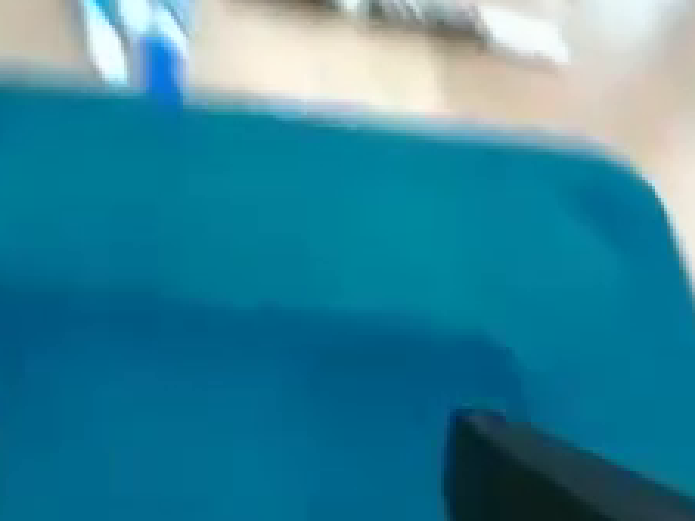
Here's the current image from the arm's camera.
The nearer to the camera, of point (286,35) and point (429,138), is point (429,138).
As the crow flies, point (20,364) to point (429,138) is 12 centimetres.
From the viewpoint of this photo, point (324,277) is 30 centimetres away.
